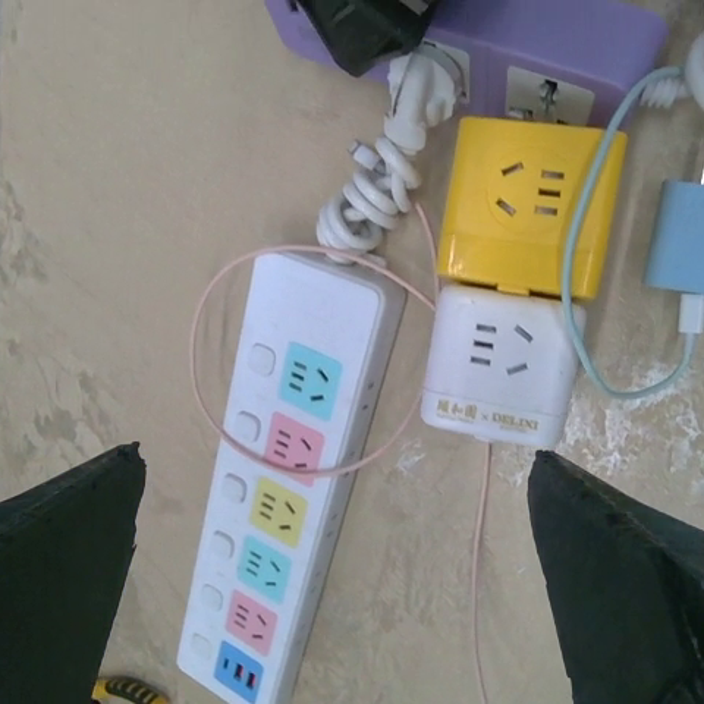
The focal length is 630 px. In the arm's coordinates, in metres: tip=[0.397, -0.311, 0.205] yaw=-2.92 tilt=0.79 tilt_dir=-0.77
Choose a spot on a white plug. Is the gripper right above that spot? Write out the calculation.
White plug: pixel (500, 367)
Going straight down, the gripper lands at: (485, 369)
Gap right in the picture ≈ 0.006 m
Gap up in the picture ≈ 0.002 m
Picture right, in the arm's axes = (cos(yaw), sin(yaw)) = (cos(-2.92), sin(-2.92)) = (-0.976, -0.220)
Picture up, in the arm's axes = (-sin(yaw), cos(yaw)) = (0.220, -0.976)
Move = gap right × picture right + gap up × picture up = 0.006 × (-0.976, -0.220) + 0.002 × (0.220, -0.976) = (-0.005, -0.003) m
New position = tip + move = (0.397, -0.311) + (-0.005, -0.003) = (0.392, -0.314) m
Distance to move = √((-0.005)² + (-0.003)²) = 0.006 m
Lined up (within 0.02 m)? 0.006 < 0.02, so yes
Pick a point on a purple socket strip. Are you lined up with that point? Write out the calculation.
Purple socket strip: pixel (587, 43)
Going straight down, the gripper lands at: (485, 369)
Gap right in the picture ≈ 0.028 m
Gap up in the picture ≈ 0.118 m
Picture right, in the arm's axes = (cos(yaw), sin(yaw)) = (cos(-2.92), sin(-2.92)) = (-0.976, -0.220)
Picture up, in the arm's axes = (-sin(yaw), cos(yaw)) = (0.220, -0.976)
Move = gap right × picture right + gap up × picture up = 0.028 × (-0.976, -0.220) + 0.118 × (0.220, -0.976) = (-0.001, -0.121) m
New position = tip + move = (0.397, -0.311) + (-0.001, -0.121) = (0.396, -0.432) m
Distance to move = √((-0.001)² + (-0.121)²) = 0.121 m
Lined up (within 0.02 m)? 0.121 ≥ 0.02, so no
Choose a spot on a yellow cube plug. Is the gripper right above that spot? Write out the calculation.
Yellow cube plug: pixel (522, 160)
Going straight down, the gripper lands at: (485, 369)
Gap right in the picture ≈ 0.010 m
Gap up in the picture ≈ 0.078 m
Picture right, in the arm's axes = (cos(yaw), sin(yaw)) = (cos(-2.92), sin(-2.92)) = (-0.976, -0.220)
Picture up, in the arm's axes = (-sin(yaw), cos(yaw)) = (0.220, -0.976)
Move = gap right × picture right + gap up × picture up = 0.010 × (-0.976, -0.220) + 0.078 × (0.220, -0.976) = (0.007, -0.078) m
New position = tip + move = (0.397, -0.311) + (0.007, -0.078) = (0.404, -0.389) m
Distance to move = √(0.007² + (-0.078)²) = 0.078 m
Lined up (within 0.02 m)? 0.078 ≥ 0.02, so no
